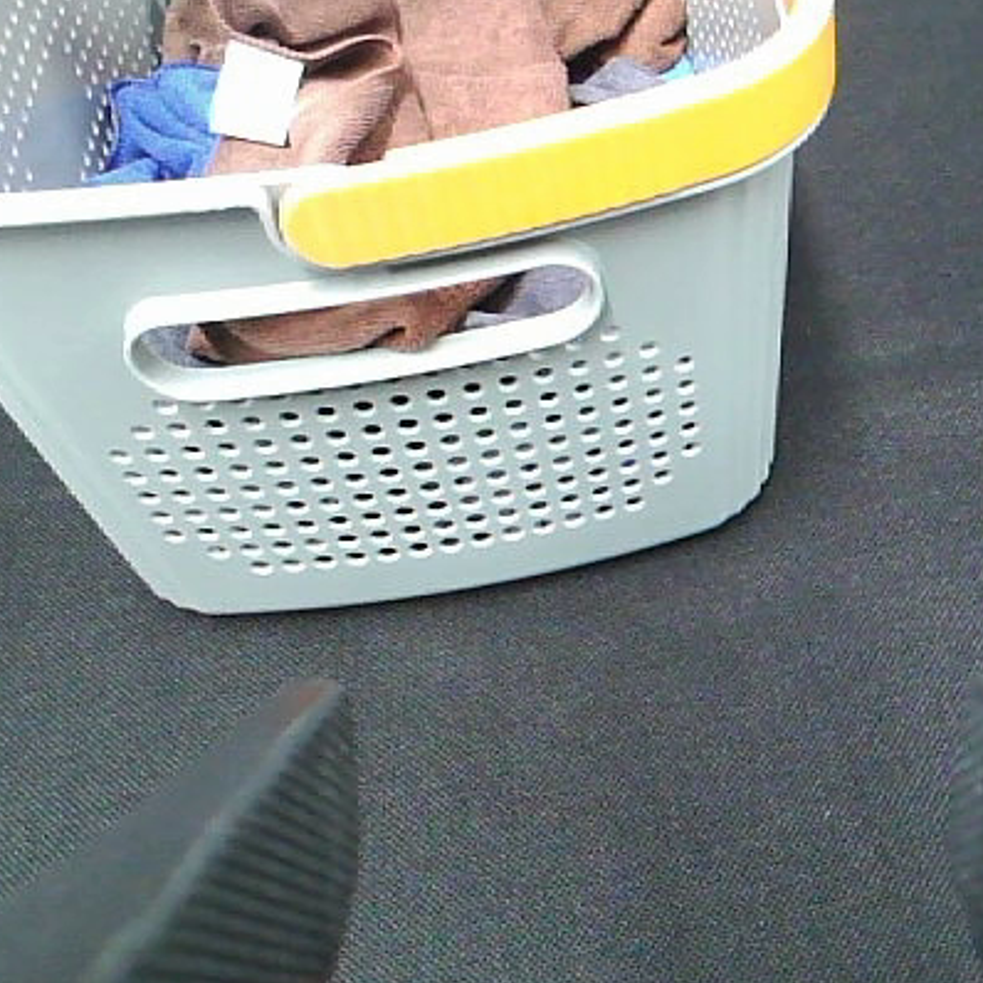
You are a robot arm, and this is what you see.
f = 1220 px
Input: In order to align with the blue cloth at (164, 127), should the arm translate left or right?
A) right
B) left
Output: B
Input: How far forward is the blue cloth at (164, 127), measured from the fingertips along where the gripper points?
A) 59.6 cm
B) 17.2 cm
C) 26.0 cm
D) 39.4 cm
Output: D
Input: Range to the grey basket at (460, 435)?
A) 60.9 cm
B) 36.0 cm
C) 12.6 cm
D) 21.3 cm
Output: B
Input: need to line the fingers up with the grey basket at (460, 435), which way, left or right?
A) left
B) right
Output: A
